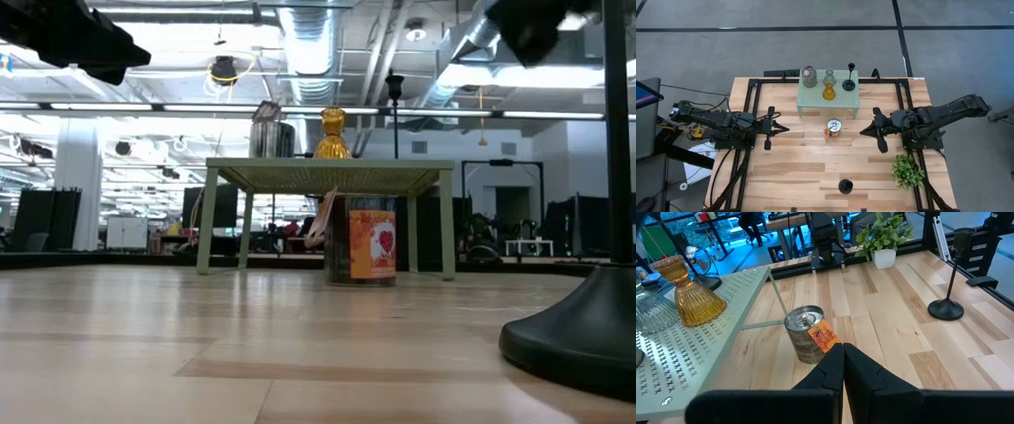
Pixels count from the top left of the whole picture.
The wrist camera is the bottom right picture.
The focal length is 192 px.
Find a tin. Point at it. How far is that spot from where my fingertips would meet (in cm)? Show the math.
Where the fingertips would meet: pixel (844, 353), depth: about 11.0 cm
Tin: pixel (807, 334), depth: about 33.1 cm
Forward = object depth - fingertip depth = 33.1 - 11.0 = 22.1 cm
Right of the fingertips: about -4.2 cm
Down from the fingertips: about 0.6 cm
Straight-line distance = sqrt(forward^2 + right^2 + down^2) = sqrt(22.1^2 + (-4.2)^2 + 0.6^2) = 22.5 cm
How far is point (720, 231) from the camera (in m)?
3.987
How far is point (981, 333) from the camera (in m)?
0.358
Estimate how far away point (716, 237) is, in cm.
391.5
